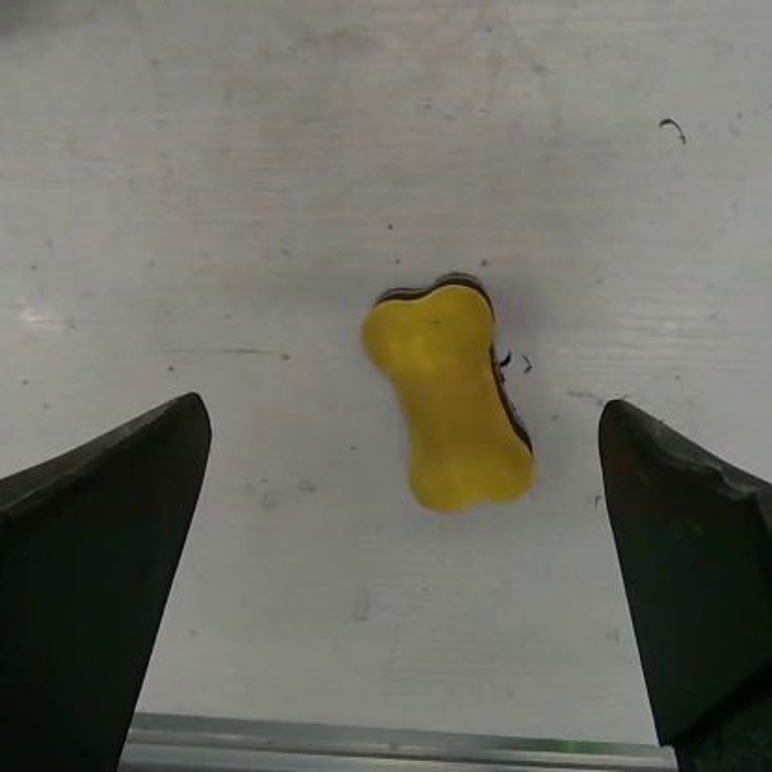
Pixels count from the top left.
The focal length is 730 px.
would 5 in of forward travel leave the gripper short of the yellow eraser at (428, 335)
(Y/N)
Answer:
N
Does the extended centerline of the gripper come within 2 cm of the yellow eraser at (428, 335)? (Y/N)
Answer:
N
